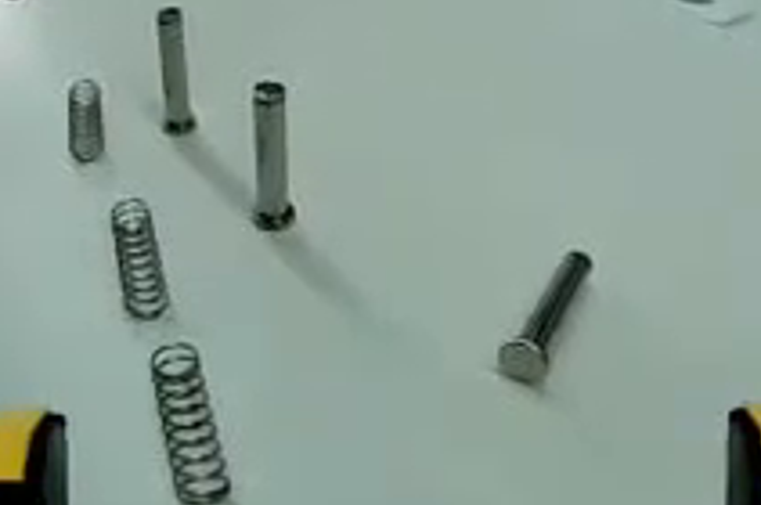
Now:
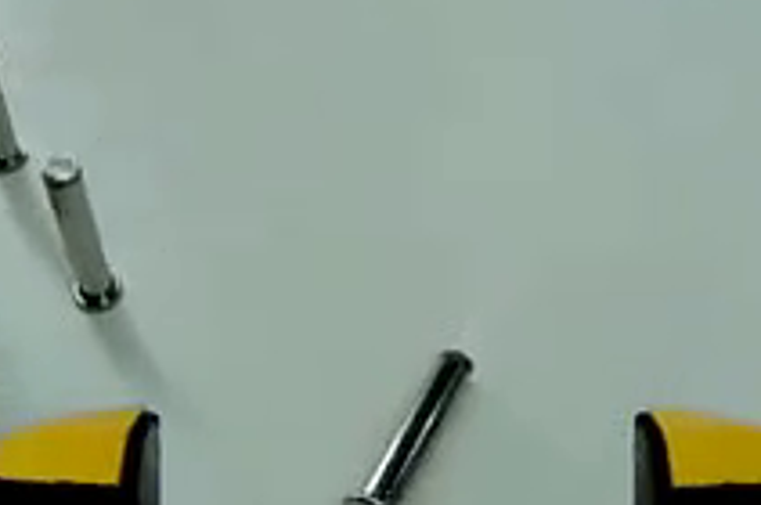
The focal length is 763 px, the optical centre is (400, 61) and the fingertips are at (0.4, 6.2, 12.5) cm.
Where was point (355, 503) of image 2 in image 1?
[513, 347]
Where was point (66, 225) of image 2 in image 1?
[267, 144]
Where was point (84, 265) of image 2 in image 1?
[270, 187]
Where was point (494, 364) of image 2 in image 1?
[608, 273]
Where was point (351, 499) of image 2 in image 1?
[510, 345]
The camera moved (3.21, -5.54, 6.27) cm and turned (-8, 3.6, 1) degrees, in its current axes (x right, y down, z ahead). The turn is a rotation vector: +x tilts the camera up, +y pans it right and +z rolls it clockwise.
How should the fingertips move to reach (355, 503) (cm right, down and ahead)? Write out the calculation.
Same point in image 1: (513, 347)
Lens distortion: too large to triangulate
Depth ~ 17.2 cm
Right of the camera ~ -1.2 cm
Down from the camera ~ 11.3 cm
From the fingertips = (right, down, depth) - fingertips = (-1.2, 11.3, 17.2) - (0.4, 6.2, 12.5) = (-1.6, 5.1, 4.7) cm
Would closing now pinch that exact spot? no
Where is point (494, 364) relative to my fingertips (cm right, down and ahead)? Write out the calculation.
Same point in image 1: (608, 273)
Lens distortion: significant, but it mostly cancels in the depth
Corrected for the turn = (608, 273) rotated by (8, -3.6, -1) degrees = (555, 156)
Disparity in y = 156 - 364 = -208 px
Pixels from centre = 156 - 61 = 95 px
Depth = (focal length * move down - pixels from centre * move ahead) / disparity = (763 * (-5.54) - 95 * 6.27) / (-208) = (-4227.02 - 595.65) / (-208) = -4822.67 / (-208) = 23.2 cm
Right of the camera ~ 3.1 cm
Down from the camera ~ 9.8 cm
From the fingertips = (right, down, depth) - fingertips = (3.1, 9.8, 23.2) - (0.4, 6.2, 12.5) = (2.7, 3.6, 10.7) cm
Would closing now pinch that exact spot? no
